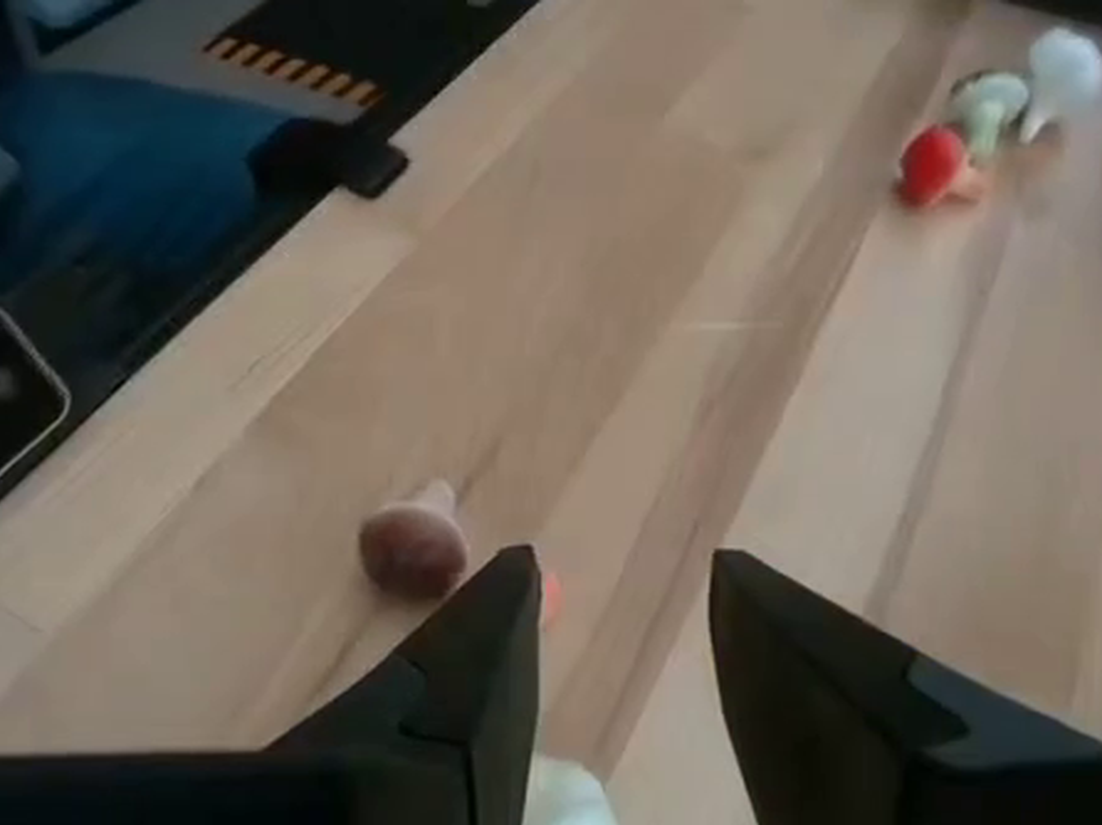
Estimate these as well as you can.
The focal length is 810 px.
Prompt: how wide would u say the small mushroom near [411, 534] is
Give it in centimeters.
Response: My estimate is 2.5 centimetres.

Prompt: Length of the straight line joining the small mushroom near [411, 534] and the red mushroom near [937, 174] in centimeters?
Response: Approximately 23.1 centimetres.

Prompt: I'd like the distance from the camera to the small mushroom near [411, 534]. Give it in centimeters.
Response: Close to 19.4 centimetres.

